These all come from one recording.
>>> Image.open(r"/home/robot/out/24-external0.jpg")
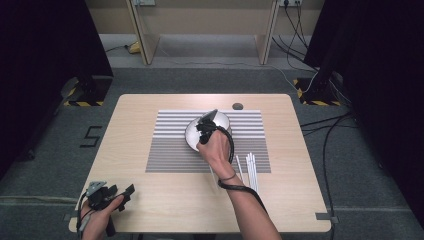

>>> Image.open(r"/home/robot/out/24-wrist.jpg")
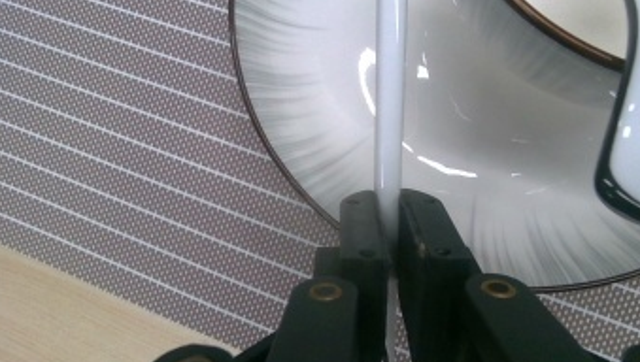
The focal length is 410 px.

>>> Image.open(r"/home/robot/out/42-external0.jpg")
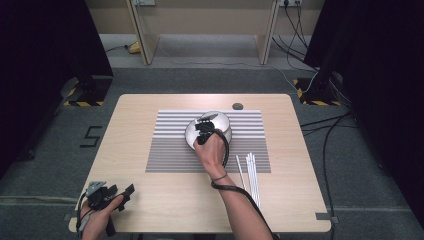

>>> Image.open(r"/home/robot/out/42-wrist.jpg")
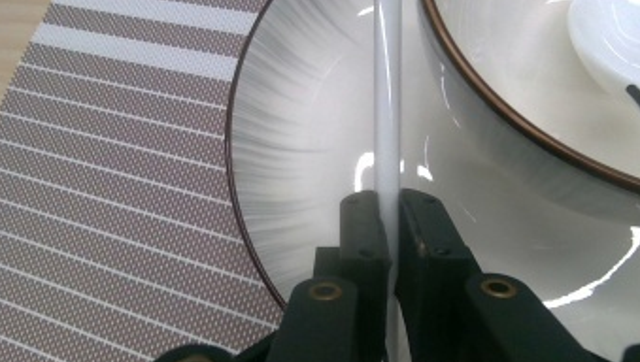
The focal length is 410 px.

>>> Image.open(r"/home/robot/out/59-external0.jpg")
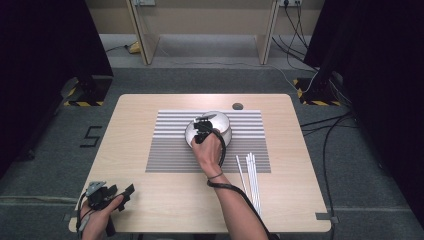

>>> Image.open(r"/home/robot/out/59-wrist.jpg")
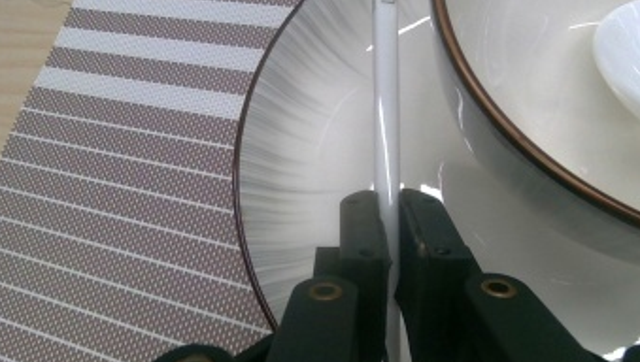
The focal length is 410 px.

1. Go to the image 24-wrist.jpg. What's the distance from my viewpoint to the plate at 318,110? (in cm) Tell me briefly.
About 15.0 cm.
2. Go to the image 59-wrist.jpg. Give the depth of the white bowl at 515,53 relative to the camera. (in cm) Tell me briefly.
Roughly 12.4 cm.
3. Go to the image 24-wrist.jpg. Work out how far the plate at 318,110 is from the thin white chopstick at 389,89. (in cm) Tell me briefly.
About 6.2 cm apart.
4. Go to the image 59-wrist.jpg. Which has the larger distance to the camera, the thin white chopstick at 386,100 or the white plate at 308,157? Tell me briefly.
Looks like the white plate.
